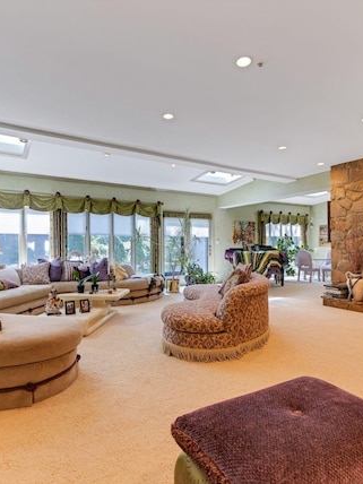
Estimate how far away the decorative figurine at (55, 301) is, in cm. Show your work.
Edge pixels: (54, 288), (51, 315)
Real span ≈ 37.1 cm
Apparent span = √((54 - 51)² + (315 - 288)²) = 27 px
Focal length ≈ 300 px
Distance from the camera = focal length · real span / apparent span = 300 · 37.1 / 27 = 412.2 cm
